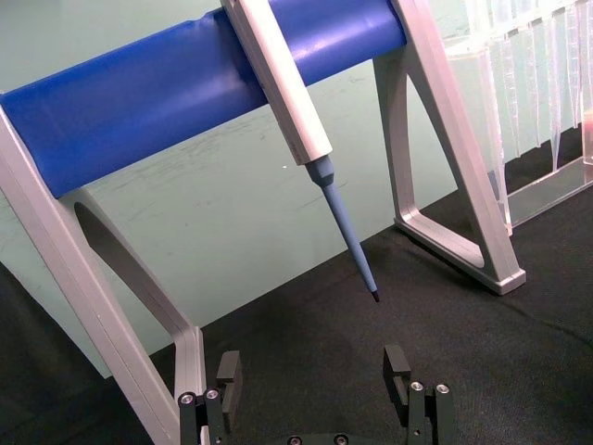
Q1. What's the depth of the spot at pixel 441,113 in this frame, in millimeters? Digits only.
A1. 265

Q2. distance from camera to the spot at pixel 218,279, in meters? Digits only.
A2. 0.715

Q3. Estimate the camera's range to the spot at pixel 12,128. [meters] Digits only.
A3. 0.221

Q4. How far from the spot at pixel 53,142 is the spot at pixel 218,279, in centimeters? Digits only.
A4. 51.7

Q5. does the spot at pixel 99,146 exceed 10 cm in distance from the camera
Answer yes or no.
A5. yes

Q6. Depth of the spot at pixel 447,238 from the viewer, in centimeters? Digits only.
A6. 36.4

